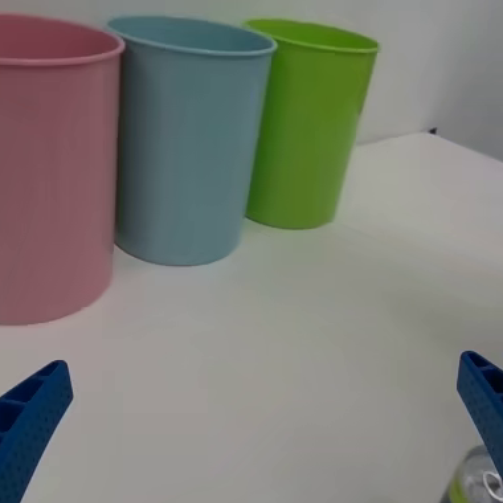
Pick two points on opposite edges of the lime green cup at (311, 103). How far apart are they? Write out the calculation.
Physical size ≈ 26.7 cm
Opposite edges: (311, 23), (311, 228)
Size in the image = 228 - 23 = 205 px
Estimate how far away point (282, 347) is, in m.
0.464
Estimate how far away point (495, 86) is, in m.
1.237
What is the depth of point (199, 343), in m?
0.453
